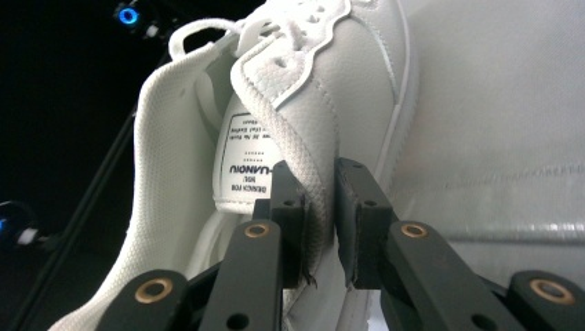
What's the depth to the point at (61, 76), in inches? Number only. 43.3
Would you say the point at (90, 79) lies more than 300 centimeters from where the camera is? no
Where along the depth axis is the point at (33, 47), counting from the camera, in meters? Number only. 1.059
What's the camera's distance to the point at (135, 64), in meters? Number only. 1.240
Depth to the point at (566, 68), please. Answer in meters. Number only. 0.169
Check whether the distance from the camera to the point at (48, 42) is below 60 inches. yes
